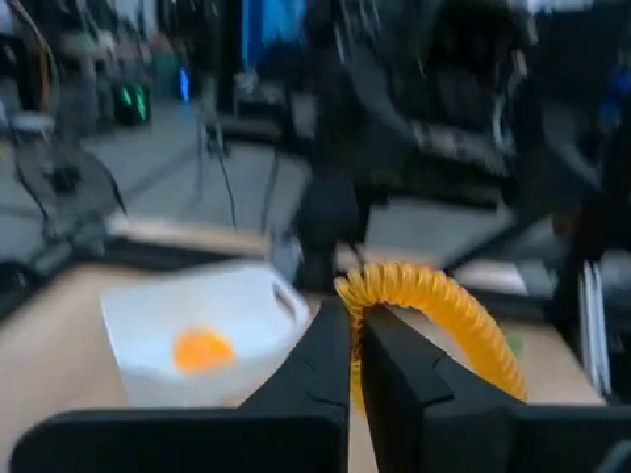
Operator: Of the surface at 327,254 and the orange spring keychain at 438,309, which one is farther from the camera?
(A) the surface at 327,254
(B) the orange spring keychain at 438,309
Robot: (A)
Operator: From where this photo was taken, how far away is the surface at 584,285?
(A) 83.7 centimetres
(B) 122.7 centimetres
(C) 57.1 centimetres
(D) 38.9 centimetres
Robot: (C)
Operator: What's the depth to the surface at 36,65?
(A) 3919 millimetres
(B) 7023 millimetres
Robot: (A)
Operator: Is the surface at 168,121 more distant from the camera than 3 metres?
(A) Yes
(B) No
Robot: (A)
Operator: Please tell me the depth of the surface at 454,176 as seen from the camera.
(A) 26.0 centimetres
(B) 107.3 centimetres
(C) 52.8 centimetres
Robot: (A)
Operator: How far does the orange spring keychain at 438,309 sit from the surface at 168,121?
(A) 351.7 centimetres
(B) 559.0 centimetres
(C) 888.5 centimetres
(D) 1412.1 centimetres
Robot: (B)
